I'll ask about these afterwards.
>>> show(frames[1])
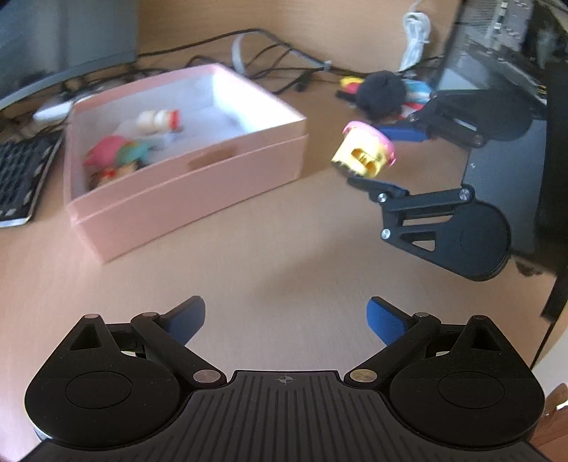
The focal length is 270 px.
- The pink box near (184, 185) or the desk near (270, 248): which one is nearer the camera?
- the pink box
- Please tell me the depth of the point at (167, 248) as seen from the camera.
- roughly 0.198 m
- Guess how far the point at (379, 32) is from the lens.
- roughly 0.382 m
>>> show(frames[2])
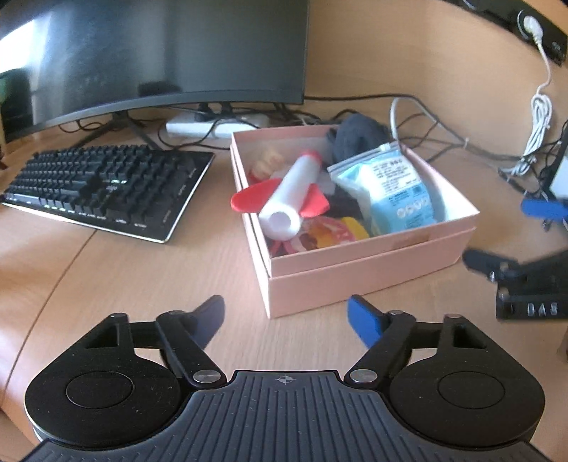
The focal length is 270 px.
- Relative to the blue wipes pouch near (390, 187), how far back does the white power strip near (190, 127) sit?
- roughly 0.185 m
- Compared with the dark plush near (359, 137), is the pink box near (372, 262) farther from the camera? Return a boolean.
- false
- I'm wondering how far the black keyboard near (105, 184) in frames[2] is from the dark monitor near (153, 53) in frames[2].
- roughly 0.199 m
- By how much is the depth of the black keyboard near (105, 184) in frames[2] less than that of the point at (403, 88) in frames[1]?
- 0.066 m
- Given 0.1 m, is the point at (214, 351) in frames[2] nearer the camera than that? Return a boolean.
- false
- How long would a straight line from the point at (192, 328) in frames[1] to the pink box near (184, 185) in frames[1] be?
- roughly 0.109 m
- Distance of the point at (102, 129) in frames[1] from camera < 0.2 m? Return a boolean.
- false
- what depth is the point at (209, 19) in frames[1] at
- roughly 0.324 m
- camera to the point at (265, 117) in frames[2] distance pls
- roughly 0.426 m
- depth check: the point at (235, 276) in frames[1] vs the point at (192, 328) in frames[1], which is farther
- the point at (235, 276) in frames[1]
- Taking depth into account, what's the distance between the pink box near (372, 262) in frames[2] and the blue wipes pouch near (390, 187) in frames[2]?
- roughly 0.087 m
